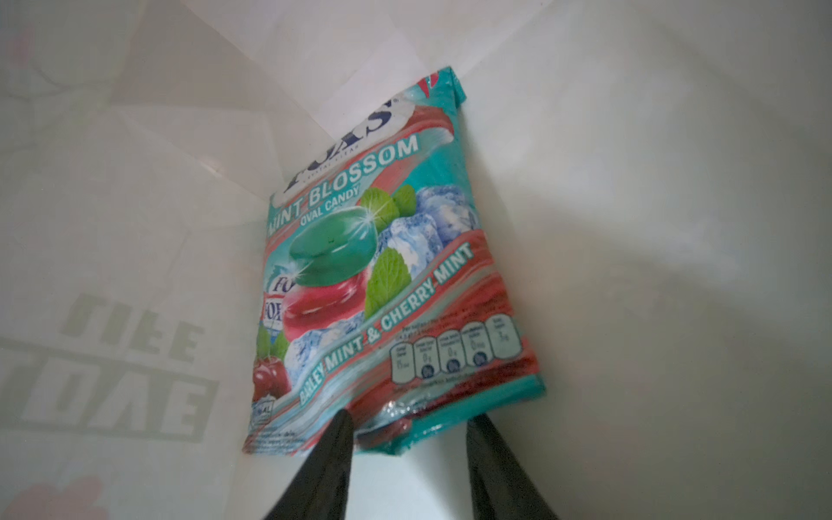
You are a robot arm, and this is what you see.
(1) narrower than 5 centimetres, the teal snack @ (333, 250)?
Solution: Yes
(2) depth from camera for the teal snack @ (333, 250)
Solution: 13.1 centimetres
